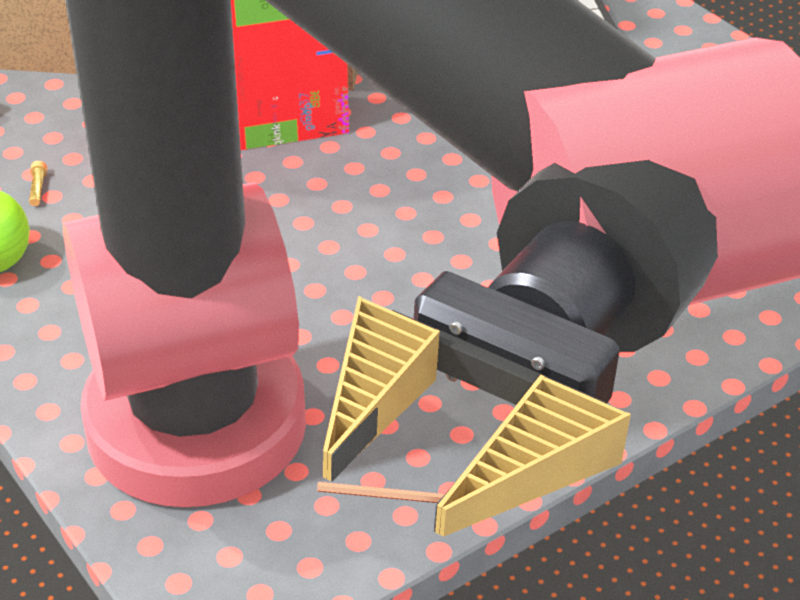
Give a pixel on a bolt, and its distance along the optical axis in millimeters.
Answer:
(37, 181), 1191 millimeters

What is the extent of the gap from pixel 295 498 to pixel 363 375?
0.420m

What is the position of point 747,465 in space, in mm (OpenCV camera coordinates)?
(487, 232, 2222)

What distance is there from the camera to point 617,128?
0.623 m

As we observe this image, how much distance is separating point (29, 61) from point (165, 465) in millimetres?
506

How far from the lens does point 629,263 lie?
0.611 metres

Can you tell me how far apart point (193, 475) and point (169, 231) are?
6.61 inches

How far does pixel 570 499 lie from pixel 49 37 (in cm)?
60.9

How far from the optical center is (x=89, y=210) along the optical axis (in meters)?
1.180

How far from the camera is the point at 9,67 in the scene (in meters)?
1.321

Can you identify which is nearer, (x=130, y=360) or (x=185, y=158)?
(x=185, y=158)

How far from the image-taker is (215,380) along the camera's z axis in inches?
36.82

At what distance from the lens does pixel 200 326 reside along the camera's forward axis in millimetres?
890

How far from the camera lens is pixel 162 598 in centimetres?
91.0

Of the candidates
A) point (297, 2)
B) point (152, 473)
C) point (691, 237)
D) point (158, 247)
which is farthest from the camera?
point (152, 473)

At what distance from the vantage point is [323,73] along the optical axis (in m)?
1.209

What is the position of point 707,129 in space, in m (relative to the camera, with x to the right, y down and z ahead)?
(0.122, -0.068, 0.628)

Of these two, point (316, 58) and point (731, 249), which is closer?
point (731, 249)
